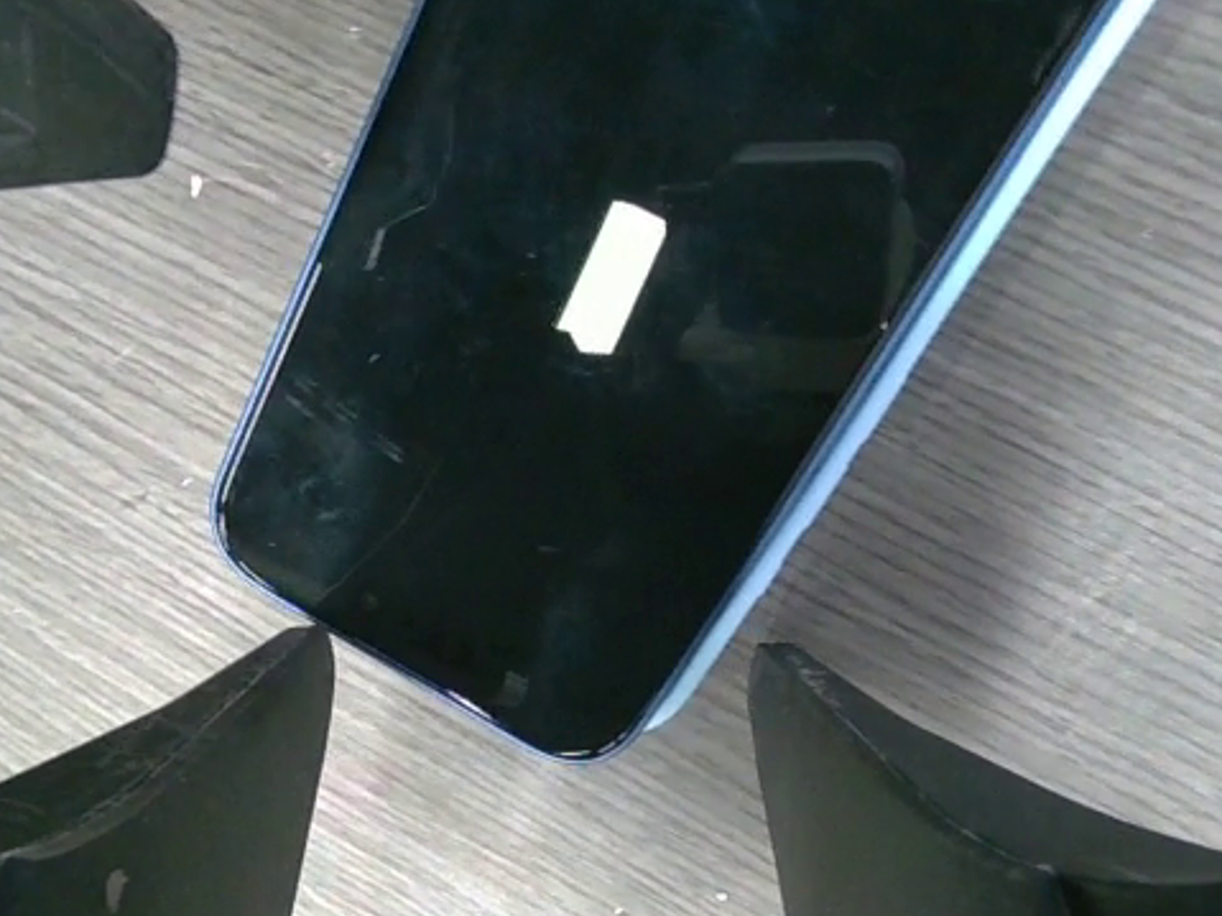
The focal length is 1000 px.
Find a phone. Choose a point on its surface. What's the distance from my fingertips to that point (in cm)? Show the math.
Where the fingertips would meet: at (536, 665), depth ≈ 14.9 cm
Phone: at (679, 187), depth ≈ 11.8 cm
Ahead = object depth - fingertip depth = 11.8 - 14.9 = -3.1 cm
Right of the fingertips ≈ 1.8 cm
Down from the fingertips ≈ -6.0 cm
Straight-line distance = √(ahead² + right² + down²) = √((-3.1)² + 1.8² + (-6.0)²) = 7.0 cm
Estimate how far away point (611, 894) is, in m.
0.172
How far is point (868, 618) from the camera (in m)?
0.145
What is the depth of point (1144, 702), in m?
0.136
